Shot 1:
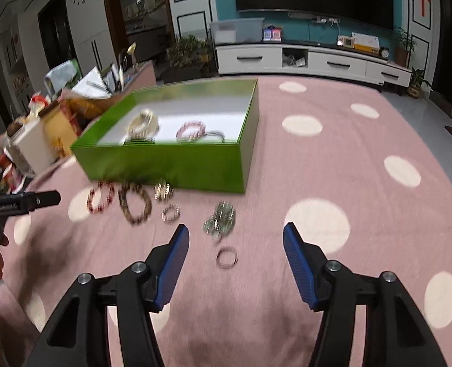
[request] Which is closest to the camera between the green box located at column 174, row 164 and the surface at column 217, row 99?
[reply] green box located at column 174, row 164
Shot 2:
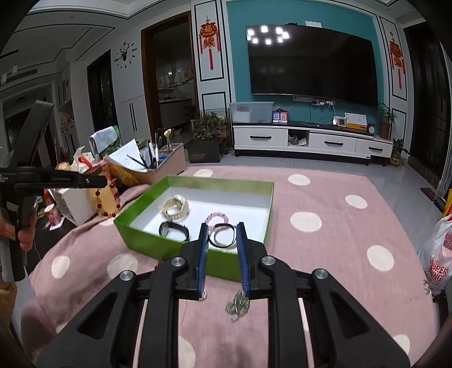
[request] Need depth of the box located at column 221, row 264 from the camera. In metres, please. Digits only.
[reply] 0.228
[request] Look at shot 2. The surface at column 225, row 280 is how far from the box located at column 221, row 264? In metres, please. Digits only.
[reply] 0.044
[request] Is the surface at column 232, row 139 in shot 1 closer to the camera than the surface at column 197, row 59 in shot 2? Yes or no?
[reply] yes
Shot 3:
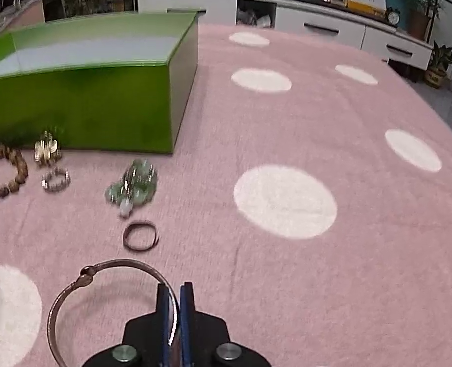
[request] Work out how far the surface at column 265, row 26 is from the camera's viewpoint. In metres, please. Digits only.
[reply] 1.789
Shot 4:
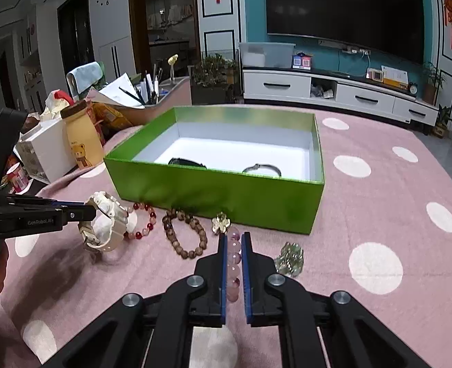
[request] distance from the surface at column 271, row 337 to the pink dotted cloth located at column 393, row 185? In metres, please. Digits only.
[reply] 0.308
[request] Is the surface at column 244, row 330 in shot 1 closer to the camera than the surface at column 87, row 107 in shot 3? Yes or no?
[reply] yes
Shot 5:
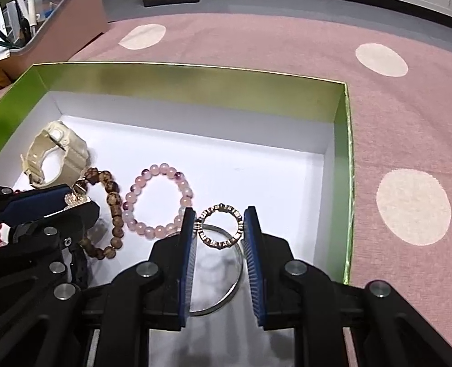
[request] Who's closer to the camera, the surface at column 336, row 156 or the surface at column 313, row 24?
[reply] surface at column 336, row 156
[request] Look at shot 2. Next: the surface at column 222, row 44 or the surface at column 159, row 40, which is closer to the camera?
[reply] surface at column 222, row 44
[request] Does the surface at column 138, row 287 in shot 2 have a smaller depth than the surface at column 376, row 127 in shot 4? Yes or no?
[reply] yes
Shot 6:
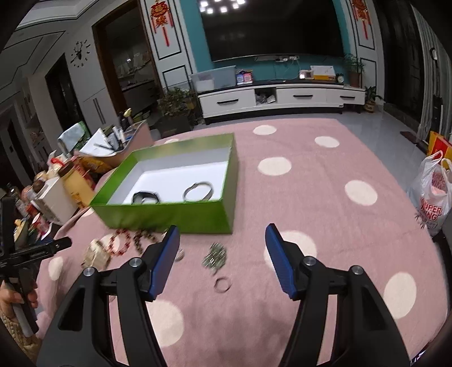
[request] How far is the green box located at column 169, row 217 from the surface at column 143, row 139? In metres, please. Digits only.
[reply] 0.447
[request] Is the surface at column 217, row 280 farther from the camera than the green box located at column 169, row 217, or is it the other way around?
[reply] green box located at column 169, row 217
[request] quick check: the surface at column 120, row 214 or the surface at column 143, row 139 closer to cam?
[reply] surface at column 120, row 214
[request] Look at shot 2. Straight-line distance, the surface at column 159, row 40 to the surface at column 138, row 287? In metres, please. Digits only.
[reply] 4.631
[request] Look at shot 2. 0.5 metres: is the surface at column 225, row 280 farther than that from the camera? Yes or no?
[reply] no
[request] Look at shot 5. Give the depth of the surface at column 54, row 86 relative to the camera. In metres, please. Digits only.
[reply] 0.224
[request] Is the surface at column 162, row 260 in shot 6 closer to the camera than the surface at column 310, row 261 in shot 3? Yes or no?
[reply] yes
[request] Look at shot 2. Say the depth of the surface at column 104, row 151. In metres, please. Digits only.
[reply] 0.590
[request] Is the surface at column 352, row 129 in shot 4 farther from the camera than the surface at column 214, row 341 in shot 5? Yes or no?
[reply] yes
